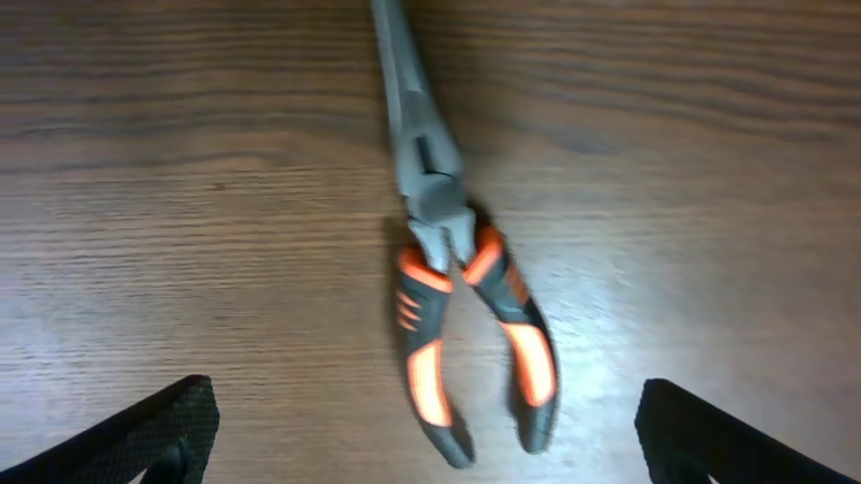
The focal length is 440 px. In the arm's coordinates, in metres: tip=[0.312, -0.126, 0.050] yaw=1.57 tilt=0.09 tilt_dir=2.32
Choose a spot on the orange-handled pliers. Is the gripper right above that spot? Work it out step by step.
Orange-handled pliers: at (428, 167)
Where the gripper would land: (418, 303)
Error right in the picture ~ 0.004 m
Error up in the picture ~ 0.041 m
Picture right, in the arm's axes = (cos(yaw), sin(yaw)) = (cos(1.57), sin(1.57)) = (0.001, 1.000)
Picture up, in the arm's axes = (-sin(yaw), cos(yaw)) = (-1.000, 0.001)
Move = error right * picture right + error up * picture up = 0.004 * (0.001, 1.000) + 0.041 * (-1.000, 0.001) = (-0.041, 0.004) m
New position = tip + move = (0.312, -0.126) + (-0.041, 0.004) = (0.271, -0.122) m
Distance to move = sqrt((-0.041)**2 + 0.004**2) = 0.041 m
Lined up (within 0.02 m)? 0.041 >= 0.02, so no
